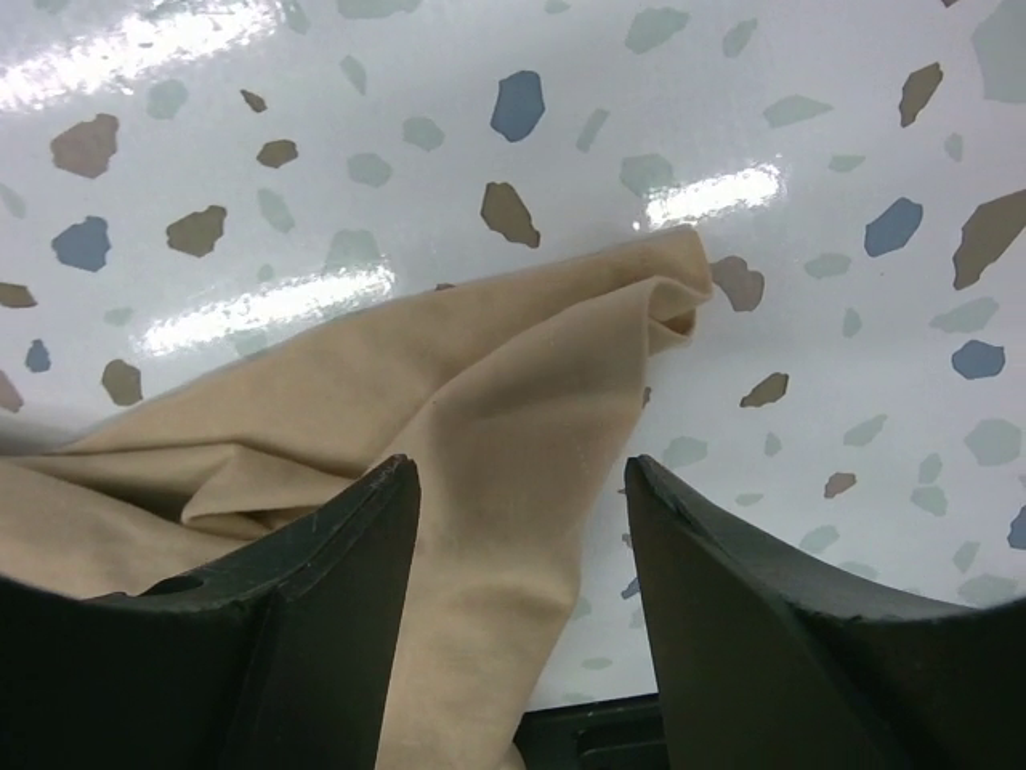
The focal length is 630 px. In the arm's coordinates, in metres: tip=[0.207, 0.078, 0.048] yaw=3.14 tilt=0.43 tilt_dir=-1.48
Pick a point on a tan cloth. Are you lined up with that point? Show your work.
Tan cloth: at (504, 380)
Where the gripper would land: (524, 422)
Offset right in the image ≈ -0.006 m
Offset up in the image ≈ 0.010 m
Image right, in the arm's axes = (cos(yaw), sin(yaw)) = (cos(3.14), sin(3.14)) = (-1.000, 0.002)
Image up, in the arm's axes = (-sin(yaw), cos(yaw)) = (-0.002, -1.000)
Move = offset right × image right + offset up × image up = -0.006 × (-1.000, 0.002) + 0.010 × (-0.002, -1.000) = (0.006, -0.010) m
Goal = tip + move = (0.207, 0.078) + (0.006, -0.010) = (0.213, 0.068) m
Distance to move = √(0.006² + (-0.010)²) = 0.012 m
Lined up (within 0.02 m)? 0.012 < 0.02, so yes
